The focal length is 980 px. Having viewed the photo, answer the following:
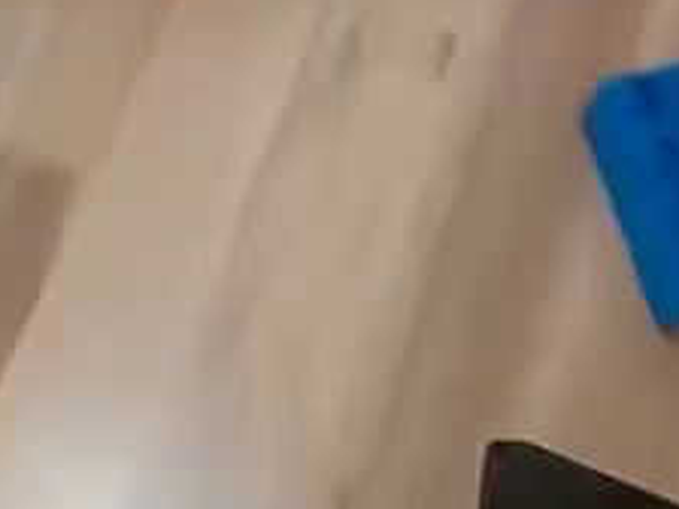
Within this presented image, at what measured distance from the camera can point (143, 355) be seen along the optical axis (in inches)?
10.37

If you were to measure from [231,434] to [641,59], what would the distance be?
6.27 inches

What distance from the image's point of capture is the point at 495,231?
0.934ft

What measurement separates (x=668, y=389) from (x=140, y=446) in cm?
13.6

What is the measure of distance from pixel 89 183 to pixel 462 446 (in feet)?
0.415

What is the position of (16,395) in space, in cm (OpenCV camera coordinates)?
(-8.8, 3.8, 25.6)

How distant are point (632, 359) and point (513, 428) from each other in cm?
3.6

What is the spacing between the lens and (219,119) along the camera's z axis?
29.1cm

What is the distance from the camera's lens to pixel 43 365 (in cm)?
26.0

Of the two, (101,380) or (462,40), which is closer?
(101,380)

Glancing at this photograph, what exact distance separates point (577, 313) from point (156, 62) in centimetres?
13.9

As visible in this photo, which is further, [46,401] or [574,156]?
[574,156]

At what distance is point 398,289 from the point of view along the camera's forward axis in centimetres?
27.6

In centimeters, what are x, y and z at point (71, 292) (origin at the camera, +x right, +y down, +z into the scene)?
(-7.5, 1.0, 26.8)

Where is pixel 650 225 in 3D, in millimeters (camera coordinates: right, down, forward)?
(75, -6, 268)

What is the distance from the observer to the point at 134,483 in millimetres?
251

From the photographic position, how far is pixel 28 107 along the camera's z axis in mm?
288

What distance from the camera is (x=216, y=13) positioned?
30.4 centimetres

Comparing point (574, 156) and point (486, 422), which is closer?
point (486, 422)

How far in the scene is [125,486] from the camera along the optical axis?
0.250 metres

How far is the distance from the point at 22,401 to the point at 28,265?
40 mm
